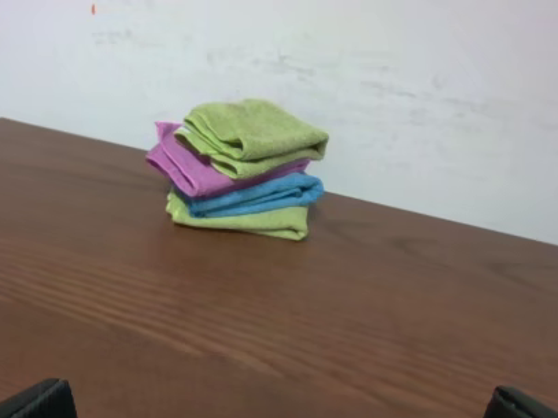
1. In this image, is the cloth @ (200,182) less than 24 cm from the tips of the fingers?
No
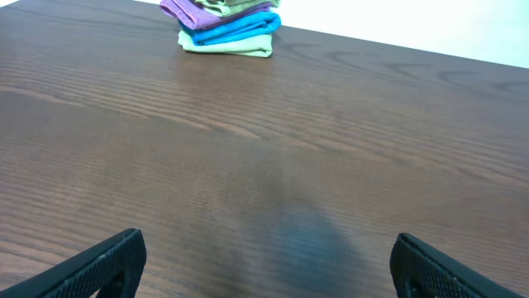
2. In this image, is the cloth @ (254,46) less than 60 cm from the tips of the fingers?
Yes
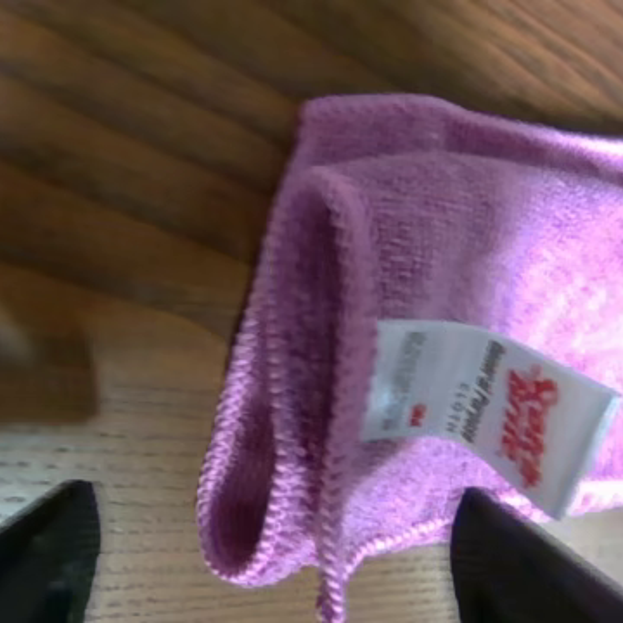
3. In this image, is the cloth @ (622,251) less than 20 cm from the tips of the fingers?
Yes
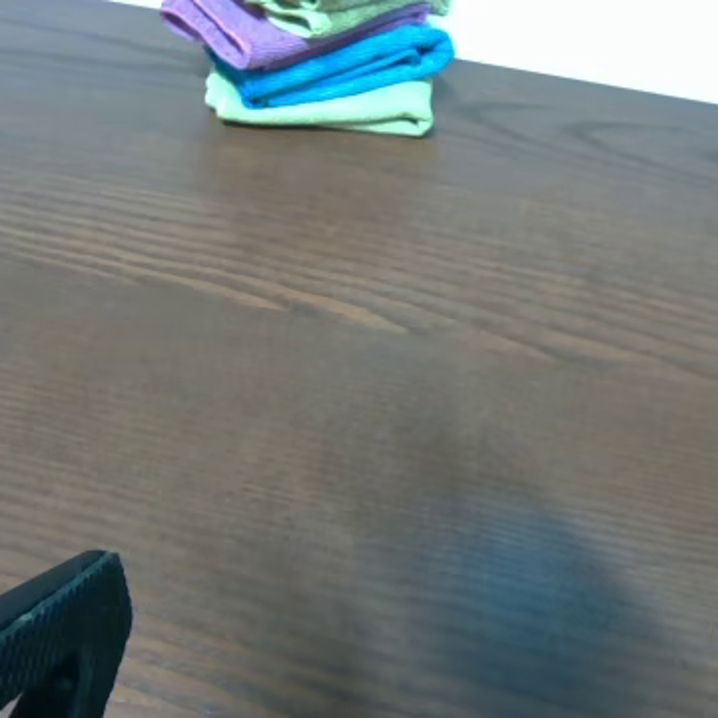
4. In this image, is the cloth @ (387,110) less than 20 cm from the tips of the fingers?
No
